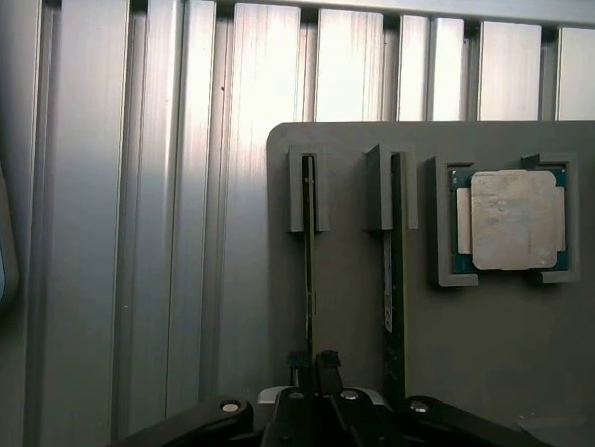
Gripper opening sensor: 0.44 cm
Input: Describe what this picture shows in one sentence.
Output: A black gripper reaches over a grey holder with computer parts in it, including a square processor chip, set on a ridged metal surface.
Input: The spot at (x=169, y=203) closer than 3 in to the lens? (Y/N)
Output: N
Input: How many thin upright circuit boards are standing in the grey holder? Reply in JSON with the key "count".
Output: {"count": 2}
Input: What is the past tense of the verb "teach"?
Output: Taught
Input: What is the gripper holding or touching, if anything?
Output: The left thin circuit board, it seems
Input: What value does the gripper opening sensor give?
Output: The gripper opening sensor reads 0.44 cm.
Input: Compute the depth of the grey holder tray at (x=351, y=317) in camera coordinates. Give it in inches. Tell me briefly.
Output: 7.0 in from the camera.
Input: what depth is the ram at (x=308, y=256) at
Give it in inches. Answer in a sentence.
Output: It's about 6.6 in away.
